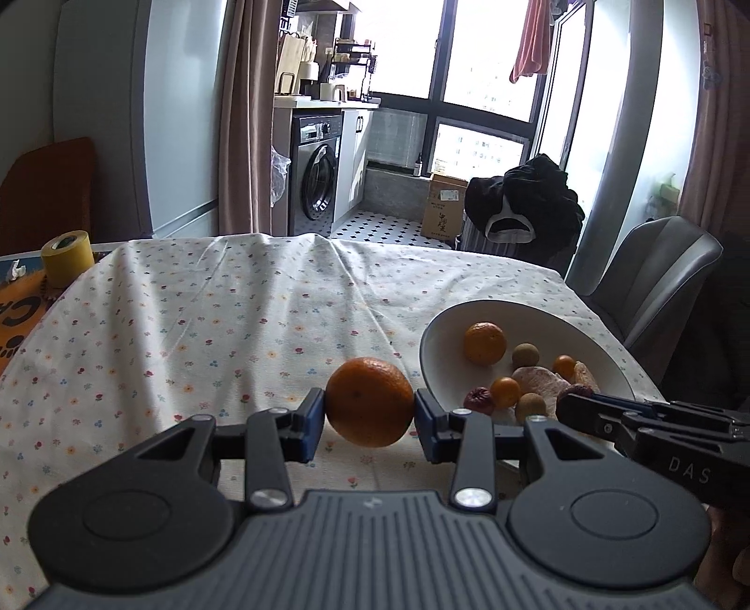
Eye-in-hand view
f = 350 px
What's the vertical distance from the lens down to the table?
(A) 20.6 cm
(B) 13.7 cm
A
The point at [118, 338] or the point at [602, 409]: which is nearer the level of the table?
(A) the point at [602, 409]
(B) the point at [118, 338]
B
